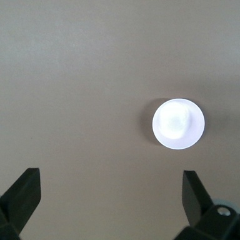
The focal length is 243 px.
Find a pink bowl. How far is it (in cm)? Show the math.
Pixel: (178, 122)
Opposite edges: (152, 124), (205, 124)
Size in pixels = 205 - 152 = 53 px
Physical size ≈ 12.4 cm
Distance from the camera = focal length × physical size / size in pixels = 243 × 12.4 / 53 = 56.9 cm
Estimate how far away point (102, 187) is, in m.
0.62
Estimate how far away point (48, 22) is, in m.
0.57
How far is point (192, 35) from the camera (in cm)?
56.9
